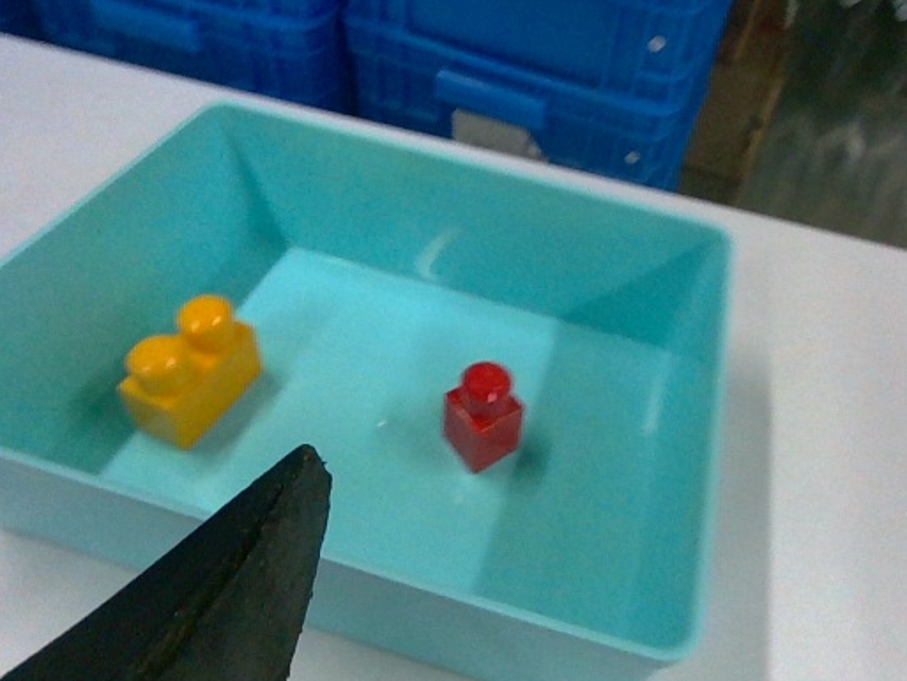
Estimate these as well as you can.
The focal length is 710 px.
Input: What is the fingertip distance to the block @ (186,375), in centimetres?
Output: 30.1
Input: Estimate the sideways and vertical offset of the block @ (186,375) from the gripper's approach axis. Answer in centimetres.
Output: 18.6 to the left, 13.3 down
